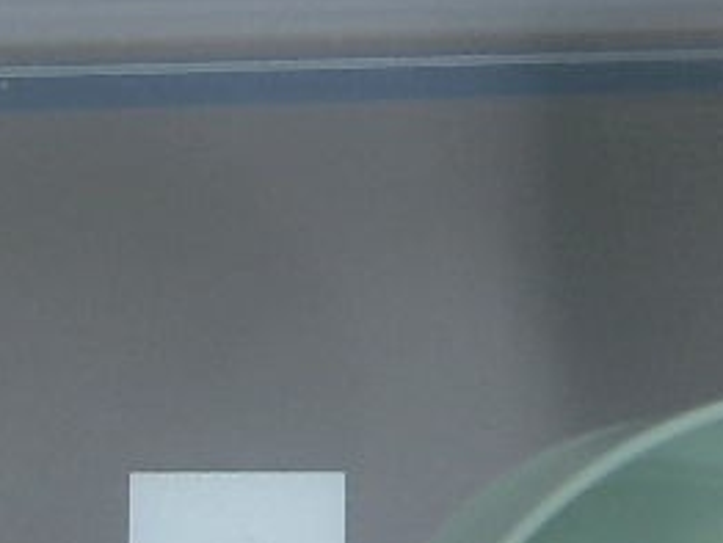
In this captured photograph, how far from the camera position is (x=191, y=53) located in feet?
0.87

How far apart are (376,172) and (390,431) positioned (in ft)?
0.18

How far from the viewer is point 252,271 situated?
0.886 ft

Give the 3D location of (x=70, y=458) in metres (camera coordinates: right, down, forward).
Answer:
(-0.060, 0.039, 0.265)

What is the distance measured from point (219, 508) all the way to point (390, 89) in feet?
0.31

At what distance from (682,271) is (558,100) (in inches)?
1.82

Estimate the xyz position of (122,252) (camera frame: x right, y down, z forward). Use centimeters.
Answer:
(-5.0, -0.4, 26.6)

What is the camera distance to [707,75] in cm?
28.5

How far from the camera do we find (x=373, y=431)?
0.27m

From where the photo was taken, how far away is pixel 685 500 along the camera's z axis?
22.2cm

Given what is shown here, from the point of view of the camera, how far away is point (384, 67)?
273mm

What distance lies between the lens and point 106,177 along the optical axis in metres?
0.26

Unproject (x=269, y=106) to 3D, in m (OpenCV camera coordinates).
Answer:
(-0.020, -0.035, 0.270)

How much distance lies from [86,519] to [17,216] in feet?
0.21

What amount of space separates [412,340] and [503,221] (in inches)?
1.27

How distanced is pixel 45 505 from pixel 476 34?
135mm

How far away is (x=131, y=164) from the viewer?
26.5 centimetres

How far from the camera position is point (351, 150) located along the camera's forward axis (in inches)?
10.74
